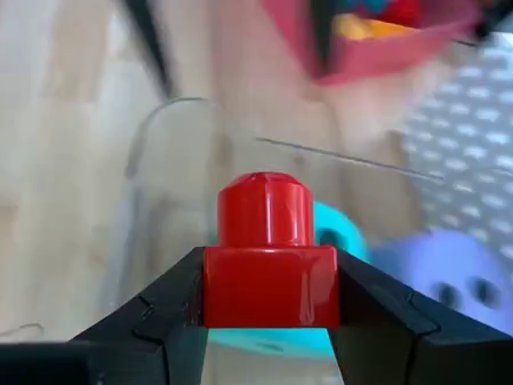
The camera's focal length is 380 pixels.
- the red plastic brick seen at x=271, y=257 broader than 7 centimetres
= no
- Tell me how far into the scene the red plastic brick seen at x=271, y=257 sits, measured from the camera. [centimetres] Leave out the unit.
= 8.9
